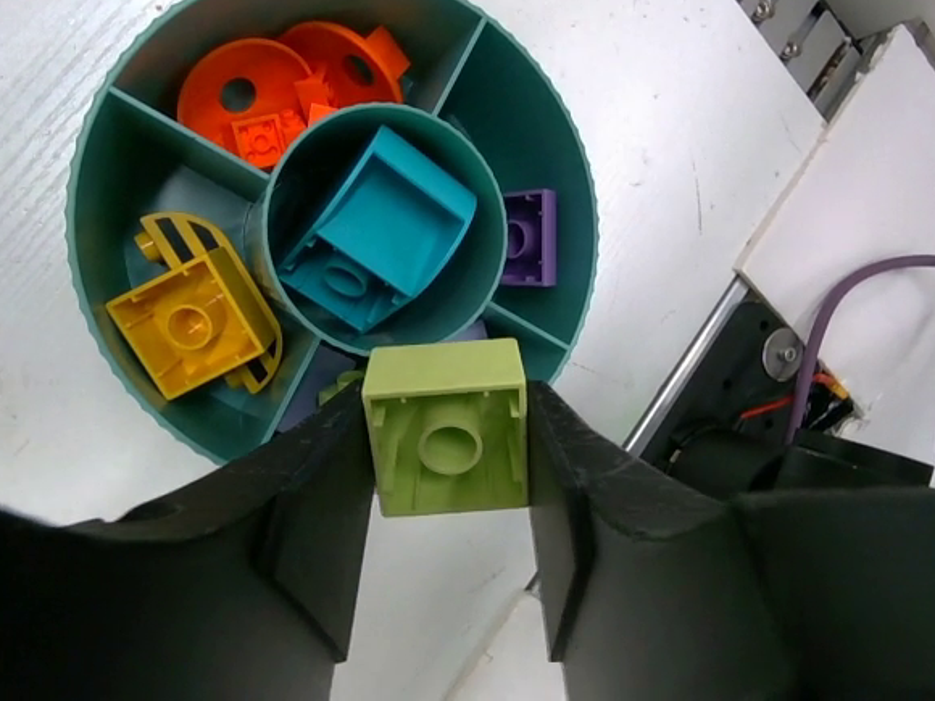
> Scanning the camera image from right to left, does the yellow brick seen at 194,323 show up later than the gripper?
yes
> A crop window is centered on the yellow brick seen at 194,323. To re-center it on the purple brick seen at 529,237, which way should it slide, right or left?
right
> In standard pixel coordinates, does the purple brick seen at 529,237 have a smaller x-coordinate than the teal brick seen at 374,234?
no
